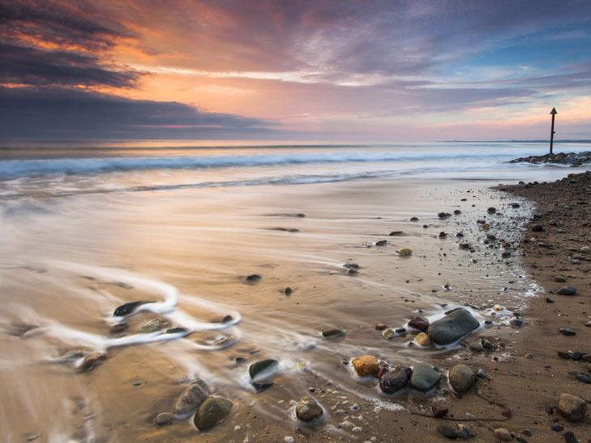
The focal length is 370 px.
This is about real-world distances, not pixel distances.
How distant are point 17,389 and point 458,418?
2.54 m

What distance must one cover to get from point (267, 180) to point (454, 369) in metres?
14.2

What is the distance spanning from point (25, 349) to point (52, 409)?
0.92 metres

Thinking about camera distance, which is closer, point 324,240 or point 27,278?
point 27,278

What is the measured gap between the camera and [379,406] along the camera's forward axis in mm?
1930

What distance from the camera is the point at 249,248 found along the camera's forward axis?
17.0ft

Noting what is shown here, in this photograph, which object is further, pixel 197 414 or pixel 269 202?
pixel 269 202

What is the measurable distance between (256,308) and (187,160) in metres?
22.4

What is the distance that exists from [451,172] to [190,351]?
1894cm

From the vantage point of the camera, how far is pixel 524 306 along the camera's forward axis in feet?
9.65

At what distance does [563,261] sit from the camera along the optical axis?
3920 millimetres

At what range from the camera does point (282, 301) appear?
3378 mm

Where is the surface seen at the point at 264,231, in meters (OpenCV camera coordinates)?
(-0.51, 0.16, 6.24)

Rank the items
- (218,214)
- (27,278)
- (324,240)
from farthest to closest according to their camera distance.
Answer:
1. (218,214)
2. (324,240)
3. (27,278)

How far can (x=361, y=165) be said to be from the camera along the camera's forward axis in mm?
25877

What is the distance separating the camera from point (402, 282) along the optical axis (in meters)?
3.64

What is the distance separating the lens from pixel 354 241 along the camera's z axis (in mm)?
5302

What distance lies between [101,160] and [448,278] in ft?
75.0

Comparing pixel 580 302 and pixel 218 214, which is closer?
pixel 580 302

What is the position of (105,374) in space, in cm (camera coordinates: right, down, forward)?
(-119, 96, 243)

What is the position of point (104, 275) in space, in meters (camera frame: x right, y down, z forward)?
(-2.13, 0.61, 4.31)

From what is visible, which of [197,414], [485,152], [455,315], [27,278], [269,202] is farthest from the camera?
[485,152]

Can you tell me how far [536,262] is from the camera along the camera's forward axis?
3960 mm
